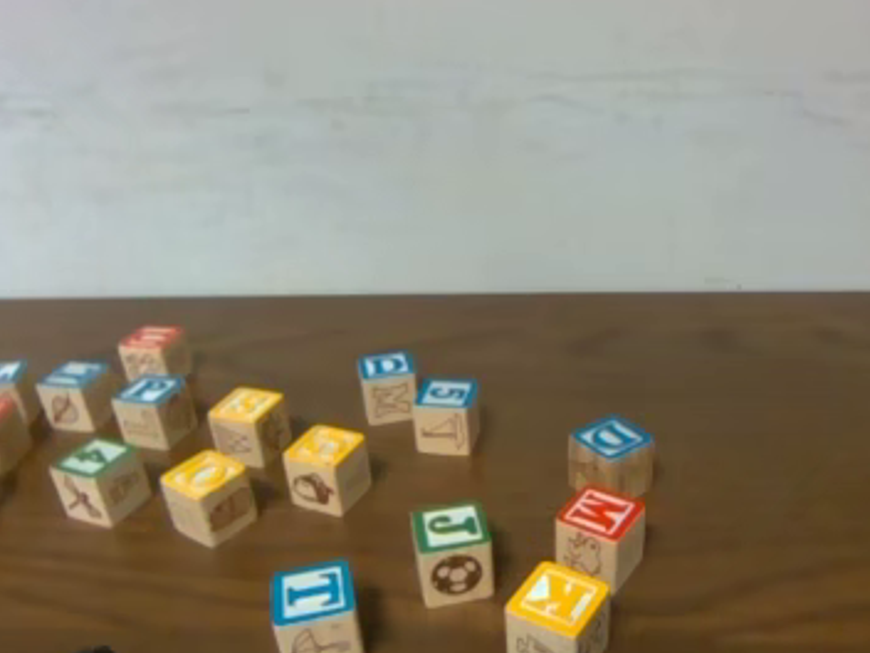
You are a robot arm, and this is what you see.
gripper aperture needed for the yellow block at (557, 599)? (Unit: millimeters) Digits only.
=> 31
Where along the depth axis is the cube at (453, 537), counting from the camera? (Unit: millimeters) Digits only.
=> 330
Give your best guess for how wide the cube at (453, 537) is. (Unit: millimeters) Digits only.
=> 29
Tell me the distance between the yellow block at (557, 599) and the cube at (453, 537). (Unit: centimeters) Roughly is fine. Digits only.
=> 5
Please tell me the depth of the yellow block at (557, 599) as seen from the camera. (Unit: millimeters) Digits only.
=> 299
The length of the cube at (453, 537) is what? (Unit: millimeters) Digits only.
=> 42
